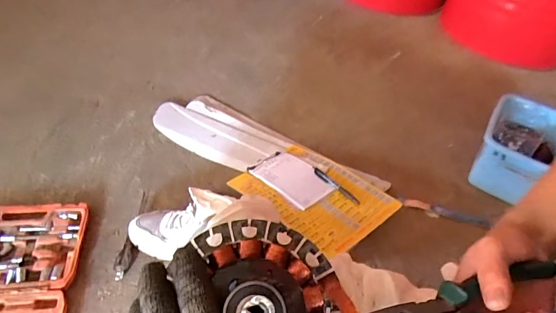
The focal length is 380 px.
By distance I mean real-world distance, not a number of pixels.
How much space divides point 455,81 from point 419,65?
143mm

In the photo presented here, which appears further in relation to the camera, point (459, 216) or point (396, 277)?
point (459, 216)

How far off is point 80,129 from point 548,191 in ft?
3.233

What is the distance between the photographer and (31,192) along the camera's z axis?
82.0 centimetres

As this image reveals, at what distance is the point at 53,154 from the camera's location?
90.6cm

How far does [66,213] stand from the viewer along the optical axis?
772mm

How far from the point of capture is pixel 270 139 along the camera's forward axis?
1.000m

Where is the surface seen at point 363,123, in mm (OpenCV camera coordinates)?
(235, -92, 1039)

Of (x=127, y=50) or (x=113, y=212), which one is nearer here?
(x=113, y=212)

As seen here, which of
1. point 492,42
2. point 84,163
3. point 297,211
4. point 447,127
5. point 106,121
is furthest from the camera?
point 492,42

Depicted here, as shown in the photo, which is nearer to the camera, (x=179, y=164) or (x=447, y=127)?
(x=179, y=164)

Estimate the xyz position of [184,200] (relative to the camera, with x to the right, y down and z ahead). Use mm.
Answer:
(-209, 99, 838)

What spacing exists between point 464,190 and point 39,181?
1.032 meters

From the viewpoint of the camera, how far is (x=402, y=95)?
1191mm

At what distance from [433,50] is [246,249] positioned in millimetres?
1433

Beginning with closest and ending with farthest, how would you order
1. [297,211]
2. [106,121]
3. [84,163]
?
[297,211], [84,163], [106,121]

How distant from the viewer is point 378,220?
0.719 metres

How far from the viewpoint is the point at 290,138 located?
100.7 centimetres

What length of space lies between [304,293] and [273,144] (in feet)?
2.347

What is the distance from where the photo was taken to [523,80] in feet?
4.331

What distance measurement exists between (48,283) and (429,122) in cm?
101.2

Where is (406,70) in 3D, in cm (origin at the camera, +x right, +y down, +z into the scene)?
(45.4, -30.3, 133.0)

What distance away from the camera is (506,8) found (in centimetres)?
138.1
